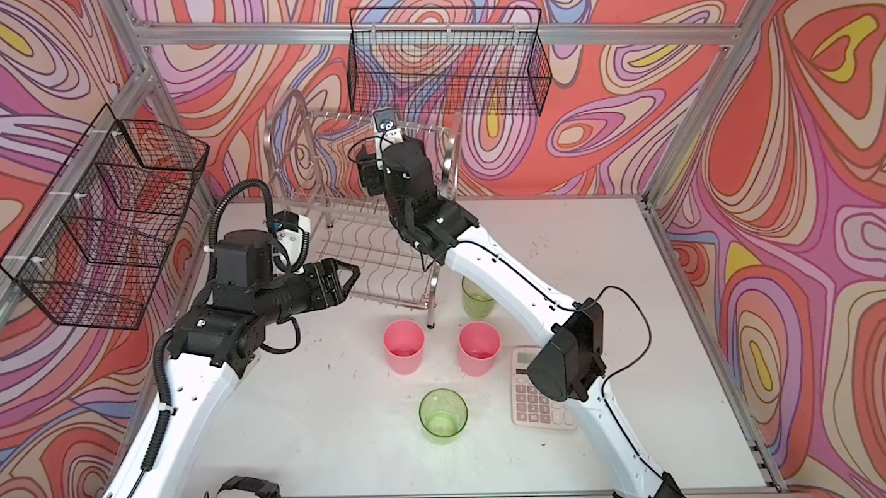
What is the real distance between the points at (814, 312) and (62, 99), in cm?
128.7
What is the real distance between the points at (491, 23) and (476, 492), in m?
0.89
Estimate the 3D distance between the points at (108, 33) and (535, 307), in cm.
91.3
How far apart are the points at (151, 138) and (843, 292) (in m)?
1.28
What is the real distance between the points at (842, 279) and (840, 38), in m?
0.38
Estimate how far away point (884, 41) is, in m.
0.66
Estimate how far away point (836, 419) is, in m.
0.73
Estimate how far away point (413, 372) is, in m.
0.92
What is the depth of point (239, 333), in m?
0.50
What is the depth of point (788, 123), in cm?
82.5
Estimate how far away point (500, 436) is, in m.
0.85
